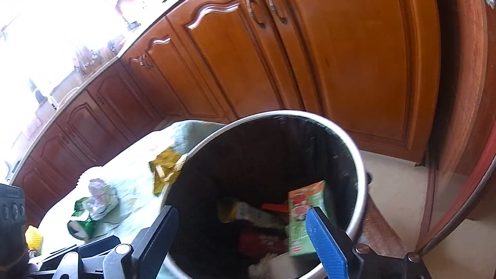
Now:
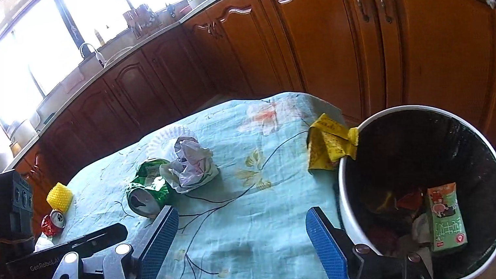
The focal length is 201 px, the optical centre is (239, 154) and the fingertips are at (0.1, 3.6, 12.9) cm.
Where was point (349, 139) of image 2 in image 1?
[173, 167]
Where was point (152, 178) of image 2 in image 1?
[83, 211]
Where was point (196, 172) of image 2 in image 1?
[100, 204]
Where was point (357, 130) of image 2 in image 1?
[186, 156]
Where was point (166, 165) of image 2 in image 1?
[86, 201]
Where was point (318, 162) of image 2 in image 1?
[160, 187]
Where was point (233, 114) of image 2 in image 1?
[136, 151]
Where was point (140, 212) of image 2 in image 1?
[78, 237]
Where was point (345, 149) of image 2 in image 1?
[167, 175]
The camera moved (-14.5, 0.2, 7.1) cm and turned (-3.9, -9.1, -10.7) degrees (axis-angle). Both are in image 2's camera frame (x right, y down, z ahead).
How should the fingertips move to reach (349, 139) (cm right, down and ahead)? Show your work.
In image 1: (173, 167)
Lens distortion: too large to triangulate
Depth ~ 17.4 cm
Right of the camera ~ 10.7 cm
Down from the camera ~ -1.5 cm
From the fingertips = (right, down, depth) - fingertips = (10.7, -1.5, 17.4) - (0.1, 3.6, 12.9) = (10.6, -5.1, 4.5) cm
Would the fingertips close on that exact spot? no
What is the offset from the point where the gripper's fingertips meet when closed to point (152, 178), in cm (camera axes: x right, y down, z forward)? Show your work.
In image 1: (83, 211)
Lens distortion: too large to triangulate
Depth ~ 27.7 cm
Right of the camera ~ -12.9 cm
Down from the camera ~ 3.6 cm
From the fingertips = (right, down, depth) - fingertips = (-12.9, 3.6, 27.7) - (0.1, 3.6, 12.9) = (-13.0, 0.0, 14.8) cm
Would the fingertips close on that exact spot? no
